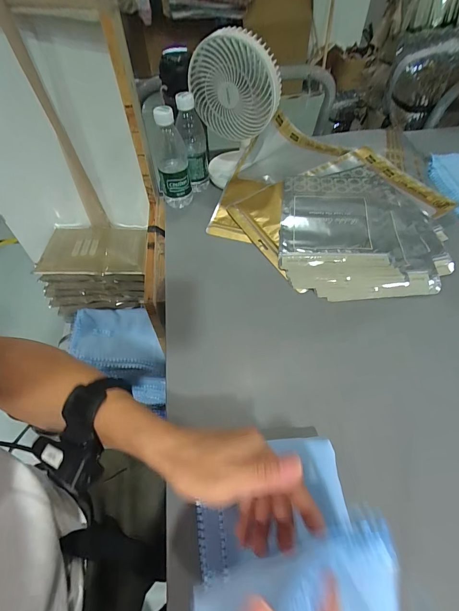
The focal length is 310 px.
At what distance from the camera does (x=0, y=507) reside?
0.343 m

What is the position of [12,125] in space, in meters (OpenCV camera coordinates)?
(-0.387, -0.322, 0.562)

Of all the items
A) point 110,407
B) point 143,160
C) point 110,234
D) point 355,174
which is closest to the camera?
point 110,407

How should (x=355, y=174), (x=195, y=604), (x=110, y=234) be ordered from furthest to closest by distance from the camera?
(x=110, y=234) → (x=355, y=174) → (x=195, y=604)

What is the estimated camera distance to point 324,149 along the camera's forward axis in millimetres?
733

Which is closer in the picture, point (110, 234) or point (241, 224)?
point (241, 224)

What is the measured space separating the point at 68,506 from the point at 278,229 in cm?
53.7

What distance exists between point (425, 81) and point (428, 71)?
2.0cm

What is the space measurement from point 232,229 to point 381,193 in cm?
29.4

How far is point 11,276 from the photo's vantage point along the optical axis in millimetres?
1616

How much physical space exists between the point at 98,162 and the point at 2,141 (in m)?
0.170

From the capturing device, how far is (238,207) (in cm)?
61.8

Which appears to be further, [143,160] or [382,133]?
[382,133]

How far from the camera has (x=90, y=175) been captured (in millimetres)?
715

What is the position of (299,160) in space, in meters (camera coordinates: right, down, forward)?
(0.159, -0.327, 0.711)

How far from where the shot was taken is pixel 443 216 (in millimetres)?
574

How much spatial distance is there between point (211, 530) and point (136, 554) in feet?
0.564

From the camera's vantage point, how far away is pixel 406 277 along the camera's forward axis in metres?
0.483

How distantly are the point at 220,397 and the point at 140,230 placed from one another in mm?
481

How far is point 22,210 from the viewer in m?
0.692

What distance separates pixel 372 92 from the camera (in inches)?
46.05

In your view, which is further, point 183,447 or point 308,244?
point 308,244

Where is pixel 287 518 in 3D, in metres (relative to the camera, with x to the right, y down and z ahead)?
(0.050, 0.184, 0.272)
